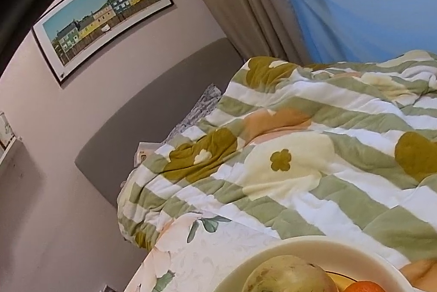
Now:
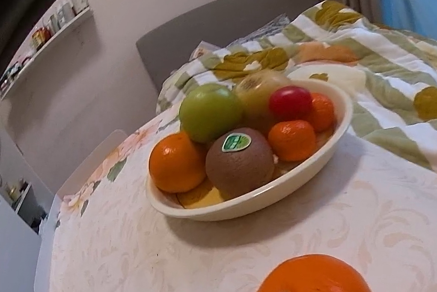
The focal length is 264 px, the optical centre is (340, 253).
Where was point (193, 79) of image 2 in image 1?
[145, 189]
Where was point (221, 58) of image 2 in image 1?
[166, 157]
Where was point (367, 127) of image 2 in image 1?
[361, 208]
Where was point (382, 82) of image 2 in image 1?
[351, 142]
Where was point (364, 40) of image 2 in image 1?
[310, 94]
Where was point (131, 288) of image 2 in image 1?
out of view
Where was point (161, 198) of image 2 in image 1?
out of view
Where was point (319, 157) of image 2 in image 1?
out of view
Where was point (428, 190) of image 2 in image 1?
out of view
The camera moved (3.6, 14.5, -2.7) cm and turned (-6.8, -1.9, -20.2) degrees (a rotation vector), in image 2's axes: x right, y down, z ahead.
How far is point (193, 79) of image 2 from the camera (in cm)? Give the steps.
Same point in image 1: (145, 189)
Lens distortion: too large to triangulate
Estimated depth: about 77.8 cm
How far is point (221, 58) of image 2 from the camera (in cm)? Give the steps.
Same point in image 1: (166, 157)
Lens distortion: too large to triangulate
Estimated depth: about 78.2 cm
